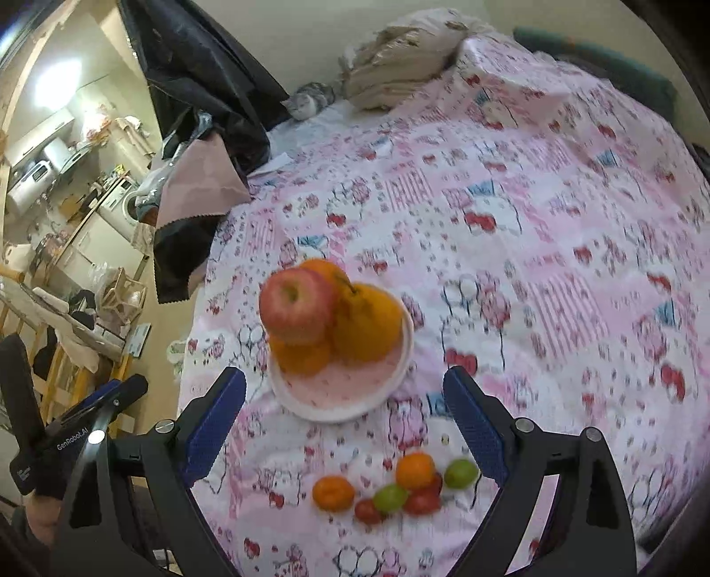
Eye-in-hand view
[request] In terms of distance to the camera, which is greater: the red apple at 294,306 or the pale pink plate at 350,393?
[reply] The farther one is the pale pink plate.
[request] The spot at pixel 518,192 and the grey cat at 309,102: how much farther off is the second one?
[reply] Roughly 66.7cm farther from the camera.
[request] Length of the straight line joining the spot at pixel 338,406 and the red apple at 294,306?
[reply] Around 13.8cm.
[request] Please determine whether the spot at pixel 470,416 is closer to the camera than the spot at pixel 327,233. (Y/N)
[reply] Y.
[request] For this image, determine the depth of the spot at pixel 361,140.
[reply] 69.8cm or so.
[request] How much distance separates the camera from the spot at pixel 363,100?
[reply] Roughly 79.3cm from the viewpoint.
